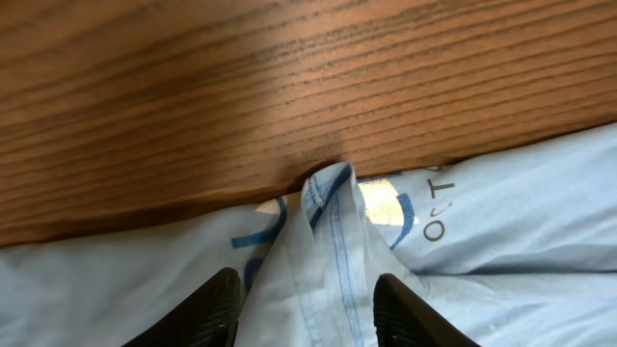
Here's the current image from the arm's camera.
(1) The cloth at pixel 489,227 - right of the hand or not?
Solution: Yes.
(2) Tell me how far into the scene the cloth at pixel 489,227 sits, measured from the camera.
Solution: The cloth at pixel 489,227 sits about 20.3 cm away.
